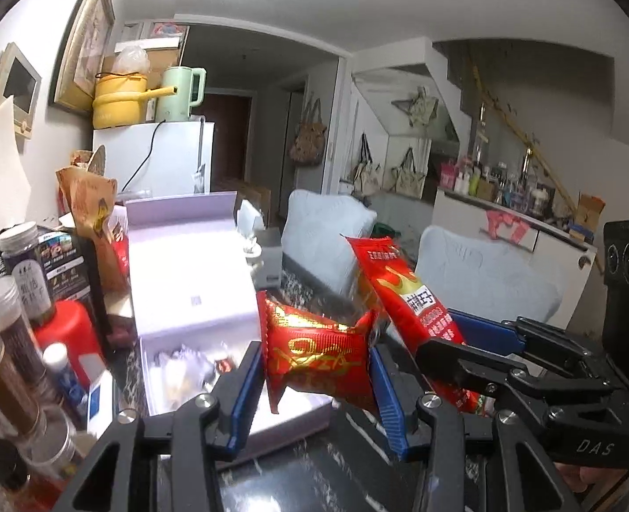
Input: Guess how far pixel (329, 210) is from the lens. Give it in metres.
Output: 0.983 m
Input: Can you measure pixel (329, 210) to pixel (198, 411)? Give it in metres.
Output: 0.945 m
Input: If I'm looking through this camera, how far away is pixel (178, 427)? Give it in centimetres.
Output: 5.8 cm
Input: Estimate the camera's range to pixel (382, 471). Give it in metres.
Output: 0.253 m
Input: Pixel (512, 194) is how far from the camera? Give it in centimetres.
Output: 143.1 cm
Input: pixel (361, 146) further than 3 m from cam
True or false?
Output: False
